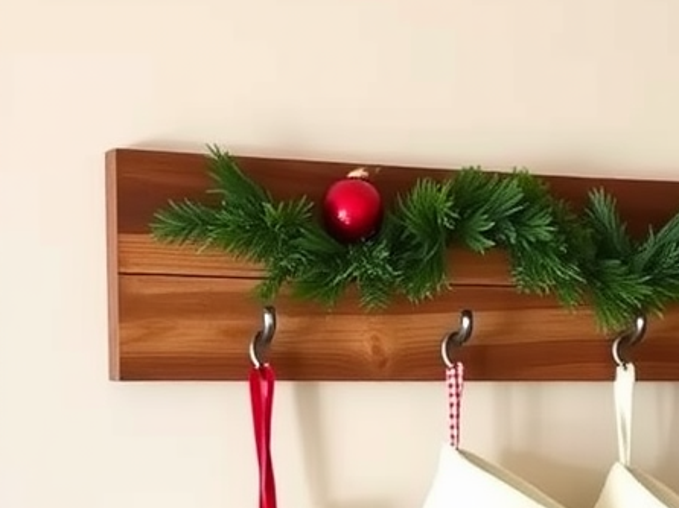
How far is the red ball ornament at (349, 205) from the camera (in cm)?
143.8
